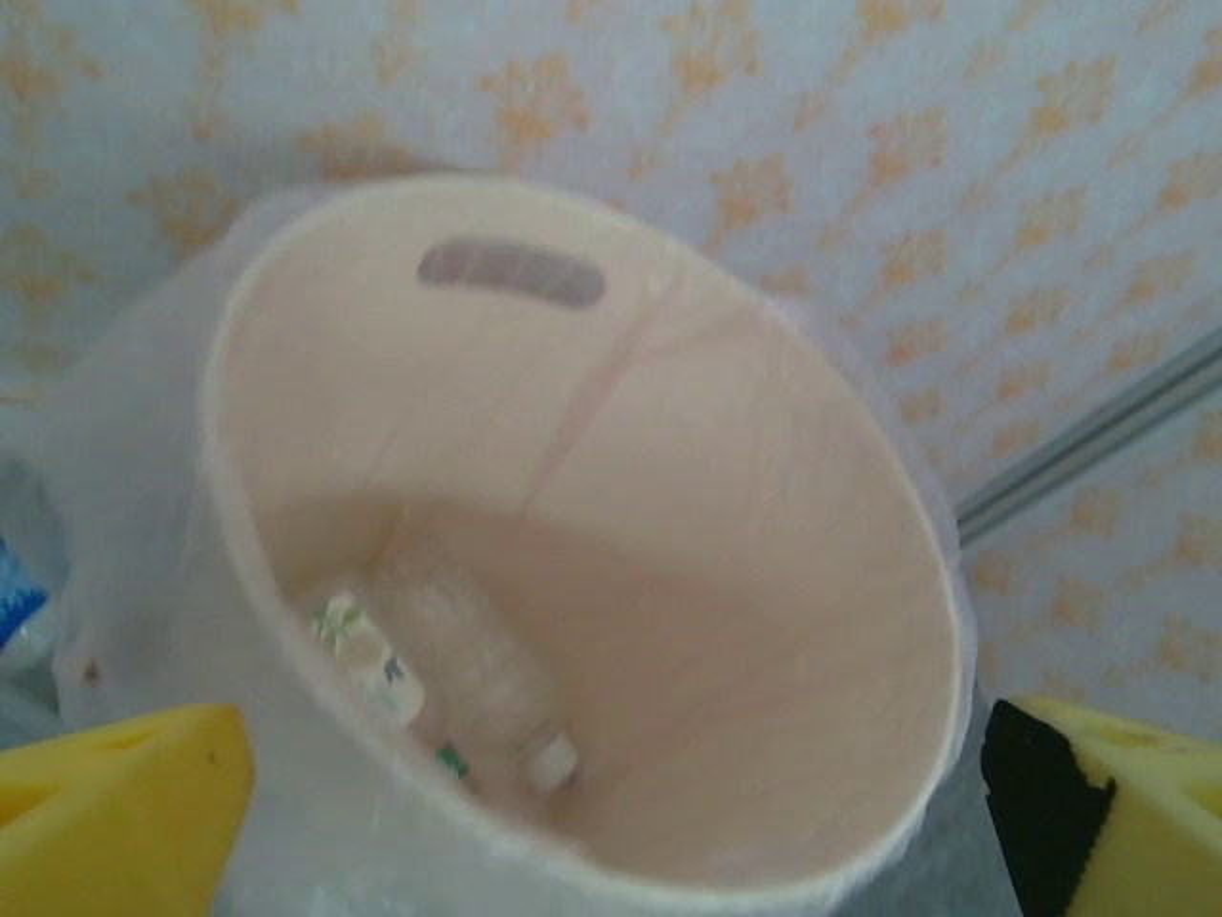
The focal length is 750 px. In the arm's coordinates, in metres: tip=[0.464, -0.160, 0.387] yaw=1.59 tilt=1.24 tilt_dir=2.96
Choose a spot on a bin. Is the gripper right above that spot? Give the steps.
Bin: pixel (726, 497)
Spot straight below the gripper: (393, 886)
Gap right in the image ≈ 0.151 m
Gap up in the image ≈ 0.204 m
Image right, in the arm's axes = (cos(yaw), sin(yaw)) = (cos(1.59), sin(1.59)) = (-0.019, 1.000)
Image up, in the arm's axes = (-sin(yaw), cos(yaw)) = (-1.000, -0.019)
Move = gap right * image right + gap up * image up = 0.151 * (-0.019, 1.000) + 0.204 * (-1.000, -0.019) = (-0.207, 0.147) m
Goal = tip + move = (0.464, -0.160) + (-0.207, 0.147) = (0.257, -0.013) m
Length of the move = sqrt((-0.207)^2 + 0.147^2) = 0.254 m
Lined up (within 0.02 m)? 0.254 >= 0.02, so no
